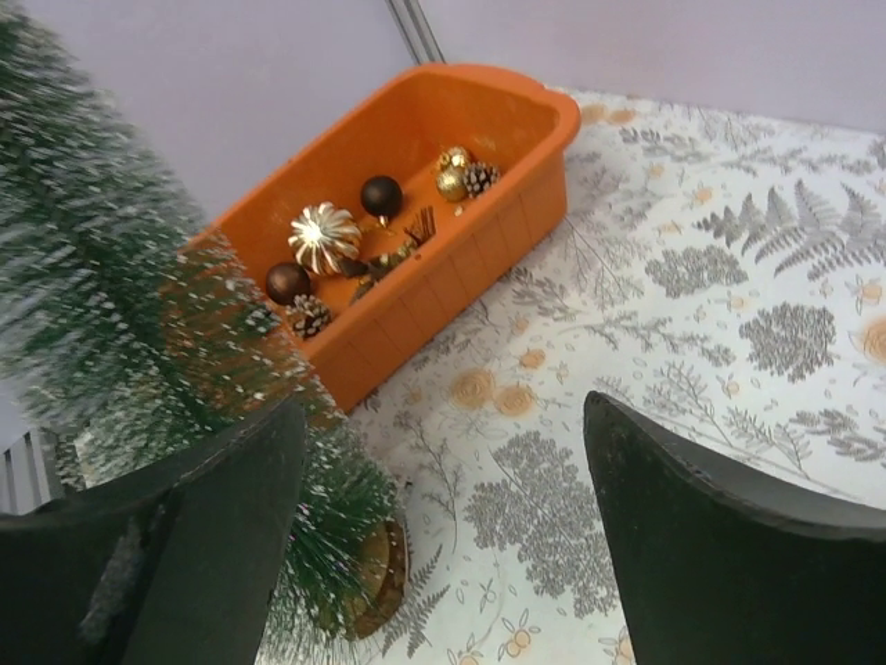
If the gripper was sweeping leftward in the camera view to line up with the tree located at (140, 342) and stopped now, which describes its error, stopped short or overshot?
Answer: Stopped short.
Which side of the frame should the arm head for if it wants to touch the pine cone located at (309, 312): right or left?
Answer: Left.
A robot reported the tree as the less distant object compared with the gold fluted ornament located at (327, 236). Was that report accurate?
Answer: Yes.
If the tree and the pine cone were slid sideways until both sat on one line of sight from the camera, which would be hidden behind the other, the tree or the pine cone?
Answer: The pine cone.
